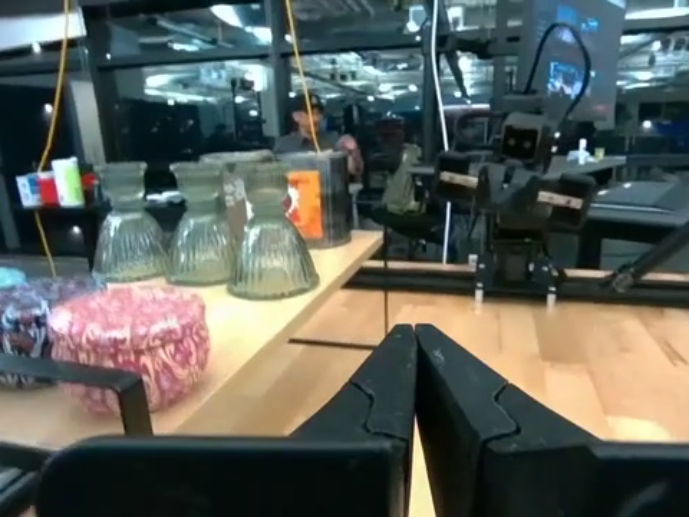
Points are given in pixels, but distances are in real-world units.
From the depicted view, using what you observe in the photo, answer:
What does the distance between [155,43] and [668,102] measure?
12.877 feet

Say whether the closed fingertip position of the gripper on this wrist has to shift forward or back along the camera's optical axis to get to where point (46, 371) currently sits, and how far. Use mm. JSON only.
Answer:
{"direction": "forward", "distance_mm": 62}

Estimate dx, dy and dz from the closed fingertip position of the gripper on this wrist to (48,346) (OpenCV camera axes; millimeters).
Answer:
(-146, 19, 100)

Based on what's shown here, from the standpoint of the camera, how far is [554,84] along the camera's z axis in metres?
1.222

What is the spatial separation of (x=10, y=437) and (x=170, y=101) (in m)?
4.132

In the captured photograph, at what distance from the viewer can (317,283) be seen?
361 mm

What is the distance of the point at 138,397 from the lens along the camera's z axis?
6.37 inches

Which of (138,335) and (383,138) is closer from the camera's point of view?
(138,335)

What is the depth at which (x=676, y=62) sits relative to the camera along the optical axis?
10.193ft

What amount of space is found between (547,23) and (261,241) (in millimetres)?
1155

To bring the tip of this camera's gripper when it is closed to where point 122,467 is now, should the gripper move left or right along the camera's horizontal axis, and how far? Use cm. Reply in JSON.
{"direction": "left", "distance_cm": 3.2}

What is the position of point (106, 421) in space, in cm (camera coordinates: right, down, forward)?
(-9.7, 6.7, 19.2)

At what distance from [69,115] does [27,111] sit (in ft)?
1.264

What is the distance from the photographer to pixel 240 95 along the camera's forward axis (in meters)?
3.763

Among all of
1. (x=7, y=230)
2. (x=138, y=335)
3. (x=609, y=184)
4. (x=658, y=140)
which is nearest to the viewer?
(x=138, y=335)

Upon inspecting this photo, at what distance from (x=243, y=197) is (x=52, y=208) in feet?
8.321

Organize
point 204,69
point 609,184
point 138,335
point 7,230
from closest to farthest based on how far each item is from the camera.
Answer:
point 138,335 < point 609,184 < point 204,69 < point 7,230

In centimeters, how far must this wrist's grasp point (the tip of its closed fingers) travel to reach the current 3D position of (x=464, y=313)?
58.4

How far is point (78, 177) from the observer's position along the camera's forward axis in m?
2.419

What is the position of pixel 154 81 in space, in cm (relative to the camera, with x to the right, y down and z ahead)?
(-154.5, -144.6, 386.2)

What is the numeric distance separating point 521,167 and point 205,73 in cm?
374.5

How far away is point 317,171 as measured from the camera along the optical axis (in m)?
0.461

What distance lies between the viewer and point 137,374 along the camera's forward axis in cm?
16.5

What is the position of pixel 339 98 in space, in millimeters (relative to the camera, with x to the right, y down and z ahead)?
(-35, -1277, 3722)

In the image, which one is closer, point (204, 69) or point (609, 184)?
point (609, 184)

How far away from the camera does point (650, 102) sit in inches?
126.04
